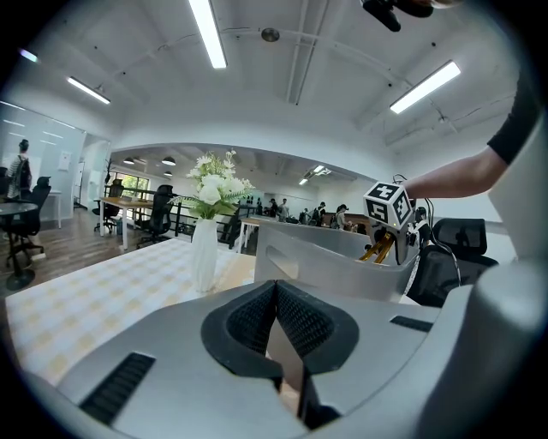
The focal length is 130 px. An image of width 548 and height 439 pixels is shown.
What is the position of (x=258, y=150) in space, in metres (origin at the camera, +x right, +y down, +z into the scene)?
(-0.335, -1.437, 2.548)

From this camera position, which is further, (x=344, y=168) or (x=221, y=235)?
(x=221, y=235)

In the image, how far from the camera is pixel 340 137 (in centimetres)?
249.2

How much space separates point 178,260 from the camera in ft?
1.552

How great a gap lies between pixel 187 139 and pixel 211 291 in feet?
11.138

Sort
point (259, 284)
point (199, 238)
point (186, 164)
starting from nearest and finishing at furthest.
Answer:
1. point (259, 284)
2. point (199, 238)
3. point (186, 164)

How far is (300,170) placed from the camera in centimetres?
482.7

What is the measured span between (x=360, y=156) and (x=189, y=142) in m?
3.949

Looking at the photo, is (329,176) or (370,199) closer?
(370,199)

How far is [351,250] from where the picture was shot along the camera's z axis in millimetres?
389

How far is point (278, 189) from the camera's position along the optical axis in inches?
195.59

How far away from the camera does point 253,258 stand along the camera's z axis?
70.3 centimetres

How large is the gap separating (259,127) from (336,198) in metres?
3.703

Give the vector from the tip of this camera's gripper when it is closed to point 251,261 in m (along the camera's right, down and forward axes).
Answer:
(-0.128, 0.174, 0.551)

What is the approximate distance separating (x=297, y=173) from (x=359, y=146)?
8.482 ft

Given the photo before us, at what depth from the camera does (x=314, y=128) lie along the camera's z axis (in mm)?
2455

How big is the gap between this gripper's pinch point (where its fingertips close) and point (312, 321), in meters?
0.049

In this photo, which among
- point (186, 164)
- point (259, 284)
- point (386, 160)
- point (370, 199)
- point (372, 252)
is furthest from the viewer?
point (186, 164)

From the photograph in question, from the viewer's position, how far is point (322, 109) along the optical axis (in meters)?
2.398

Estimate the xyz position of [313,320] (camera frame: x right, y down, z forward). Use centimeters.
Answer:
(2.4, 6.0, 6.3)

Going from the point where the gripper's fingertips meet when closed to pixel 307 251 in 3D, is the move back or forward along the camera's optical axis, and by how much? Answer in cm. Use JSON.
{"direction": "forward", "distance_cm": 2.3}

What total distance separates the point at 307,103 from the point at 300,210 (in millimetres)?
3564

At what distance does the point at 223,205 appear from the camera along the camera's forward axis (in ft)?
1.026

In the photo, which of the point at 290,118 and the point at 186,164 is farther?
the point at 186,164

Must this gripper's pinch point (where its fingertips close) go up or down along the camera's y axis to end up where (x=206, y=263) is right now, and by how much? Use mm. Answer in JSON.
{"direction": "down", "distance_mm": 75}

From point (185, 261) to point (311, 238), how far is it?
517mm

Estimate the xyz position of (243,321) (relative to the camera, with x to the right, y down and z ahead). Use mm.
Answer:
(-19, 65, 67)
